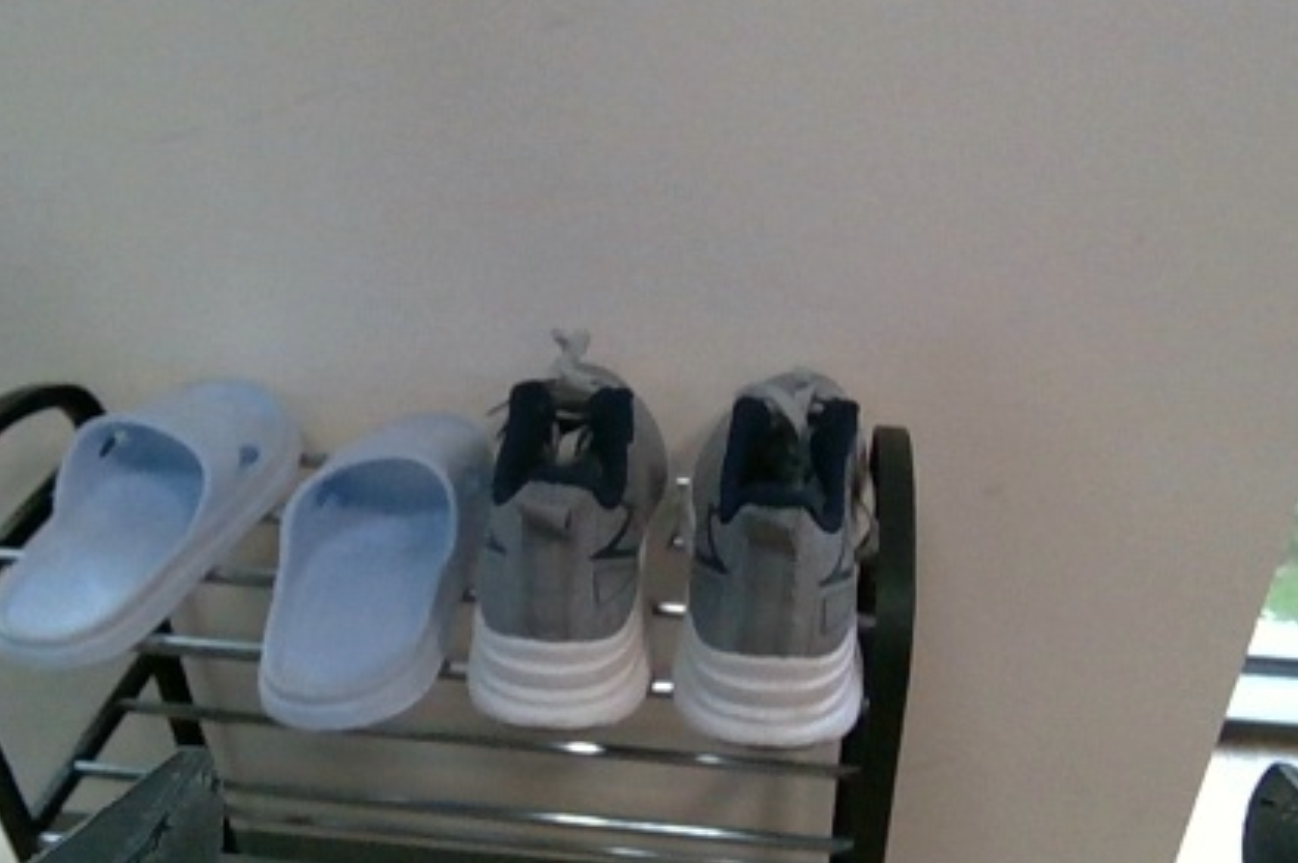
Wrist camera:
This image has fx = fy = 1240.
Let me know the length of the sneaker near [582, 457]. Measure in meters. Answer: Roughly 0.184 m.
